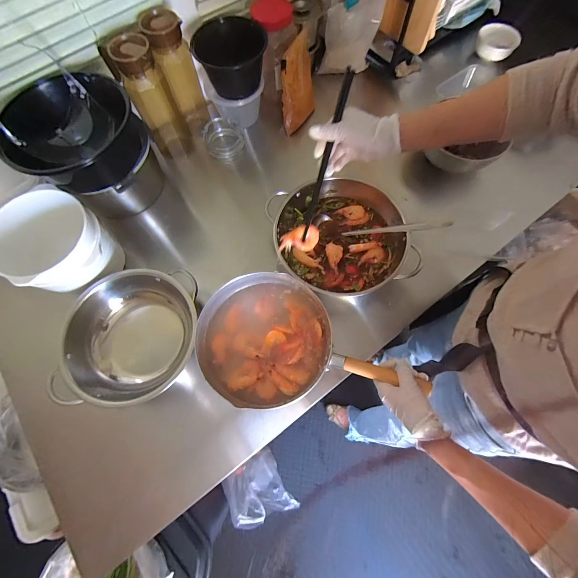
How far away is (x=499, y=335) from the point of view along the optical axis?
35.6 centimetres

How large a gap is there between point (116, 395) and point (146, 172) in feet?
1.58

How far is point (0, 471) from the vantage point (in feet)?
2.72

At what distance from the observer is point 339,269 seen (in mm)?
596

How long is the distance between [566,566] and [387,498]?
3.485ft

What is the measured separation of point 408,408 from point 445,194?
0.59 meters

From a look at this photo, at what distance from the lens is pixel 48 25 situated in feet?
1.59

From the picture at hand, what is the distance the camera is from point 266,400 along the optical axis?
52.7 cm

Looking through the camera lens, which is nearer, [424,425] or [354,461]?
[424,425]

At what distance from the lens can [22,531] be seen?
2.704 feet

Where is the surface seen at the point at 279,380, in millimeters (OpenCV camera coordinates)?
(-18, 170, 522)

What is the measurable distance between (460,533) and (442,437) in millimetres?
1090

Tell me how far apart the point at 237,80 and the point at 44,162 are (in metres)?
0.43

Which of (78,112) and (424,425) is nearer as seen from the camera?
(424,425)

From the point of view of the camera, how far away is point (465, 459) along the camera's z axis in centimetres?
36.8

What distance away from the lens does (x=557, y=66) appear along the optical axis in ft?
1.03

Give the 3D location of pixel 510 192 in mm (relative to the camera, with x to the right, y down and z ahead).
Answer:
(562, -246, 715)

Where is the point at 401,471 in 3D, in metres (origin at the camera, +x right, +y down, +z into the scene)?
(0.473, 0.770, 1.185)

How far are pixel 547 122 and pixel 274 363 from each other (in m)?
0.52

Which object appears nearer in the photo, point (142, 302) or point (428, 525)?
point (142, 302)

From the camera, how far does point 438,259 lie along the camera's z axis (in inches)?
28.54

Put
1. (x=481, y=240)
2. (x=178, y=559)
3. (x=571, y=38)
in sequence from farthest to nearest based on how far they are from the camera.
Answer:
(x=571, y=38) → (x=178, y=559) → (x=481, y=240)

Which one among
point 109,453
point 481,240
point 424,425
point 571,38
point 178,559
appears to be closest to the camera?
point 424,425
